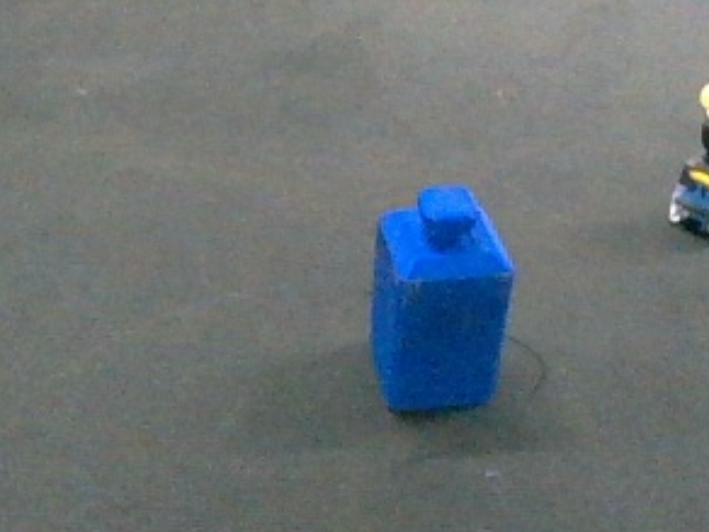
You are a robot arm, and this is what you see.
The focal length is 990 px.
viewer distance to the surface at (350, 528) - 36.6 centimetres
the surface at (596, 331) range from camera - 46.4 centimetres
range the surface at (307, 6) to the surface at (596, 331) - 44.2 centimetres
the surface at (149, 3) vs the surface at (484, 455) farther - The surface at (149, 3)
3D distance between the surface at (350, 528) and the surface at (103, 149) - 31.4 centimetres
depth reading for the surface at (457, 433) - 40.7 centimetres
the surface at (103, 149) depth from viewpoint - 58.6 centimetres
